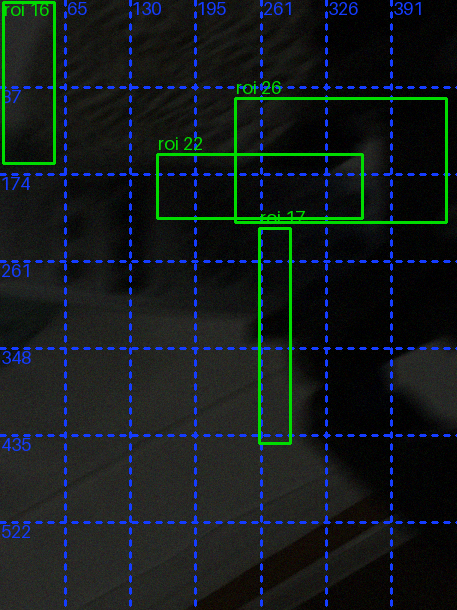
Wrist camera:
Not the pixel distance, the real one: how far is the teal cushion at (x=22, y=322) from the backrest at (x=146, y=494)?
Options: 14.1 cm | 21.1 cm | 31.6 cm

21.1 cm

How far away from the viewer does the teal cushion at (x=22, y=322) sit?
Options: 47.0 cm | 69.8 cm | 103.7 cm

47.0 cm

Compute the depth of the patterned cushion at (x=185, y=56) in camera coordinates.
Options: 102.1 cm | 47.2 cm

47.2 cm

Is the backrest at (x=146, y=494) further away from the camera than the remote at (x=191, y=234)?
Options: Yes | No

Yes

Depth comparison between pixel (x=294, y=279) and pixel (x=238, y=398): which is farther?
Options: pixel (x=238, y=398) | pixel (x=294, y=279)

pixel (x=238, y=398)

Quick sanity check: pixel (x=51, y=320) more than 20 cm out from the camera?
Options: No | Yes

Yes

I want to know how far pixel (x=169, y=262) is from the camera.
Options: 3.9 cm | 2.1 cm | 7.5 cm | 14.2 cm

14.2 cm

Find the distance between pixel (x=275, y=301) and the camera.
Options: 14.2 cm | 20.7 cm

14.2 cm

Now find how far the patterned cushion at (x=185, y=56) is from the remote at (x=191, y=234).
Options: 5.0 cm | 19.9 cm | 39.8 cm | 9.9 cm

39.8 cm

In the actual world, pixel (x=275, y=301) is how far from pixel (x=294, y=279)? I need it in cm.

0.9 cm.

